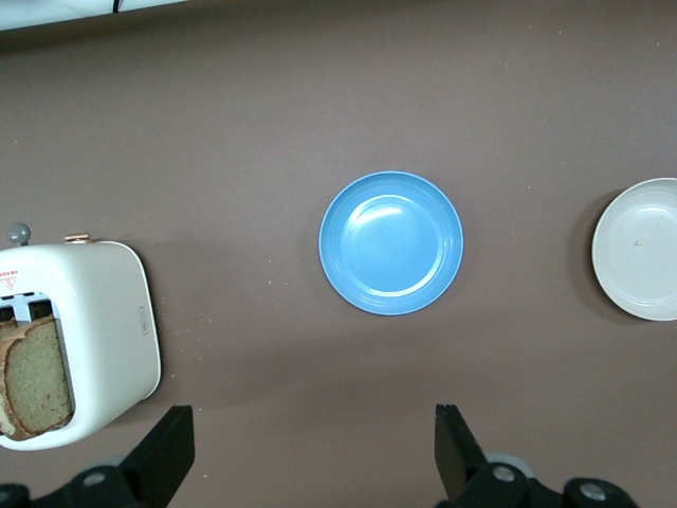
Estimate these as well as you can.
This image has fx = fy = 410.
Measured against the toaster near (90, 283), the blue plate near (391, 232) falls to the right in the image.
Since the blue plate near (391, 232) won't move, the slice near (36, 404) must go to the right in the image to meet it.
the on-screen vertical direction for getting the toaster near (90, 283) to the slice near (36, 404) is down
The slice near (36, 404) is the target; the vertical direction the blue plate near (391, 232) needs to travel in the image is down.
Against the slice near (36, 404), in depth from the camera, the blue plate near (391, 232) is farther.
